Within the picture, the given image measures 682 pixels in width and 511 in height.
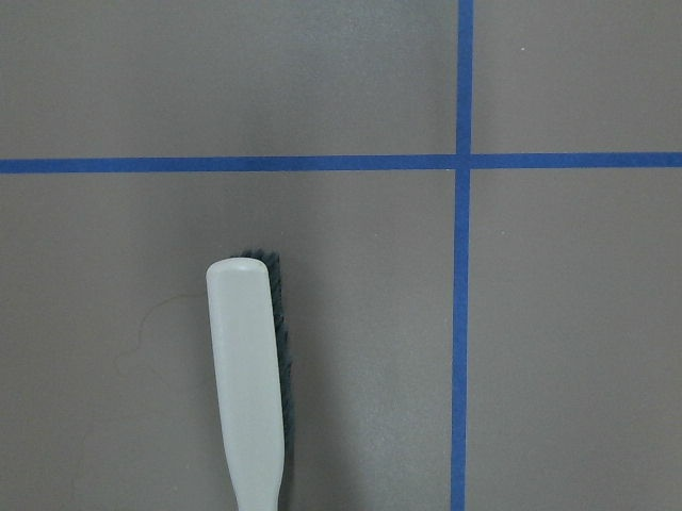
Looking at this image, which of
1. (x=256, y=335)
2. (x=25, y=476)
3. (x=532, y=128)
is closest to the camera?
(x=256, y=335)

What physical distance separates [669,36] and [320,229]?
10.50 inches

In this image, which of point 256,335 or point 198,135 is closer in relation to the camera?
point 256,335

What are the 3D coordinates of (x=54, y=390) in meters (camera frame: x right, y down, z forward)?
(-0.210, 0.100, 0.360)

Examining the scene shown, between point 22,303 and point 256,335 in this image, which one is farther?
point 22,303

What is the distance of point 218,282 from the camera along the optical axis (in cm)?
29.5

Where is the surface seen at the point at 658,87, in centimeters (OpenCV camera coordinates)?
(21.2, -11.1, 32.8)

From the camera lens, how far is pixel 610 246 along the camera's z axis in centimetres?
33.7

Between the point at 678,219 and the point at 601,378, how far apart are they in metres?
0.12

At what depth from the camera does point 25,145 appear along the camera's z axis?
347 millimetres

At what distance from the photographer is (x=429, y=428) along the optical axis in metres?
0.35

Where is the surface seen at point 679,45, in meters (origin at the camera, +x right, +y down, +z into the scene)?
(0.225, -0.139, 0.325)

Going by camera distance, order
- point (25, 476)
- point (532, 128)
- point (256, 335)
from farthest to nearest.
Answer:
point (25, 476)
point (532, 128)
point (256, 335)

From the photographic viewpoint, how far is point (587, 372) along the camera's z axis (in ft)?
1.13

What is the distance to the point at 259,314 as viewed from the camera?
11.76 inches

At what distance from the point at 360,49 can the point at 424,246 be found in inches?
5.56

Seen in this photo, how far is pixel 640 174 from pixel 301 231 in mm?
235

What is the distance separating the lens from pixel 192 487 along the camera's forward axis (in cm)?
36.2

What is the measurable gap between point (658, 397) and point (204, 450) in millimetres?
326

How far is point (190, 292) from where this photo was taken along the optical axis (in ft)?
1.15

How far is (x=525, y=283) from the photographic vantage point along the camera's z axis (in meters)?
0.34

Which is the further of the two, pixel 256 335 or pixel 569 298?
pixel 569 298

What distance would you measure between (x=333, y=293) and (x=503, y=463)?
17.3cm
